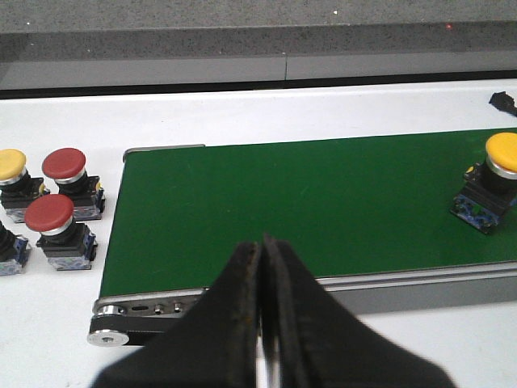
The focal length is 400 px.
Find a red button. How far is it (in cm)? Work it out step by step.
Location: (63, 163)
Edges: (43, 163), (85, 163)
Apparent size = 85 − 43 = 42 px
Physical size ≈ 3.7 cm
Depth = focal length × physical size / apparent size = 400 × 3.7 / 42 = 35.2 cm
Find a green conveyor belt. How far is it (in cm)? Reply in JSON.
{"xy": [359, 205], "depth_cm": 34.0}
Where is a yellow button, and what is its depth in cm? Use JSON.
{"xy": [502, 145], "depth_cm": 30.0}
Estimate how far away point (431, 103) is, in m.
0.549
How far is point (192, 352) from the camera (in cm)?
6.3
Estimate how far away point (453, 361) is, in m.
0.317
